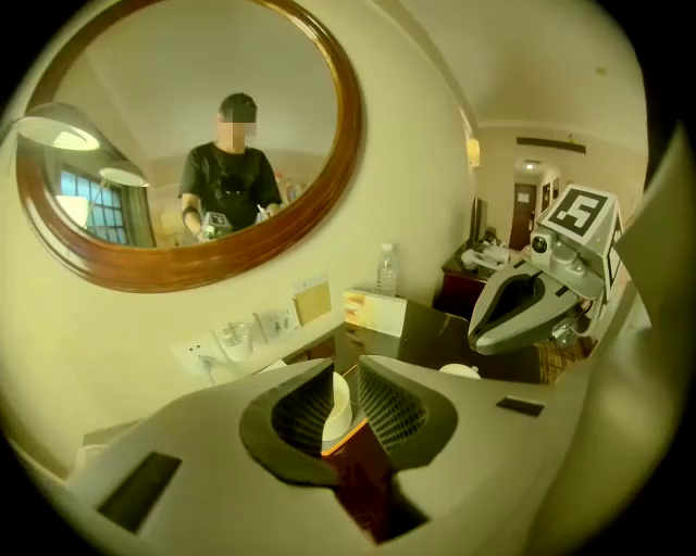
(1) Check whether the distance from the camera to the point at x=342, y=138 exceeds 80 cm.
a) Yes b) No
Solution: b) No
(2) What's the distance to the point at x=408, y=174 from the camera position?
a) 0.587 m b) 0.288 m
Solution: a) 0.587 m
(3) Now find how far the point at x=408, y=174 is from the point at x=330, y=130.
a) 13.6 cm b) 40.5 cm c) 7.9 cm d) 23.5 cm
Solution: b) 40.5 cm
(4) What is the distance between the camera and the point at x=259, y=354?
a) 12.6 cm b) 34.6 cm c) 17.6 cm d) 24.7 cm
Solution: b) 34.6 cm
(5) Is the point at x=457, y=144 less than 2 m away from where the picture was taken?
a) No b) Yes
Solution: b) Yes
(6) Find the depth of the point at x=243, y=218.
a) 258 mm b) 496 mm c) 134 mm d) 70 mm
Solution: a) 258 mm
